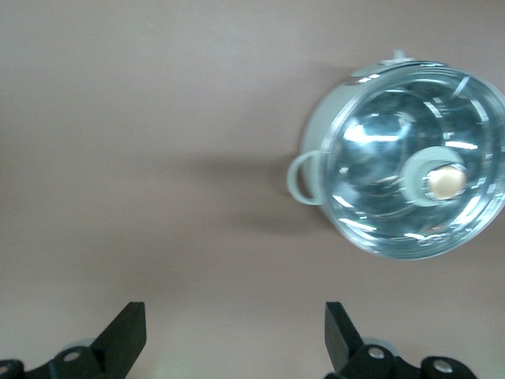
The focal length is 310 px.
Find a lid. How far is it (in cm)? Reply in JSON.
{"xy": [413, 166], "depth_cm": 34.9}
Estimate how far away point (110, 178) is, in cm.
50.1
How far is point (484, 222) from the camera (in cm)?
41.8
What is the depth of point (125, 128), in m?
0.48
